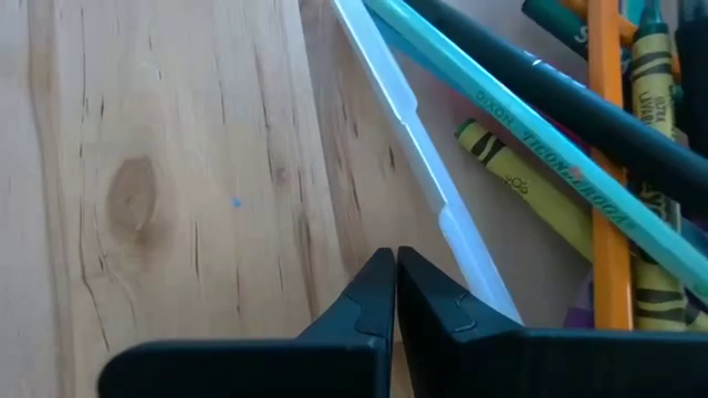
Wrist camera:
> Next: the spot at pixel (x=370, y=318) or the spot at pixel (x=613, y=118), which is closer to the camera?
spot at pixel (x=370, y=318)
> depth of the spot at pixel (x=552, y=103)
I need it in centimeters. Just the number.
9.7
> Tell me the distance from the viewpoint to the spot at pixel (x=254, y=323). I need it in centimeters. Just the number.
10.9
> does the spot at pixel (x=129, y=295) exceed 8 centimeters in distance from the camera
yes
